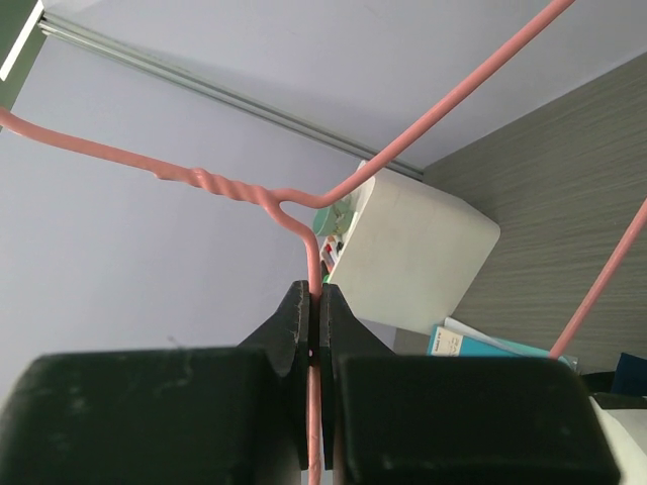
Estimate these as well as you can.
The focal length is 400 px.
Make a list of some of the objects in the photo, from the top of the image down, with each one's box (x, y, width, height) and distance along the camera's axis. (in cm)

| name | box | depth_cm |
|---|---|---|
| white storage box | [329, 170, 171, 164] | 73.0 |
| green cup | [312, 200, 42, 36] | 78.5 |

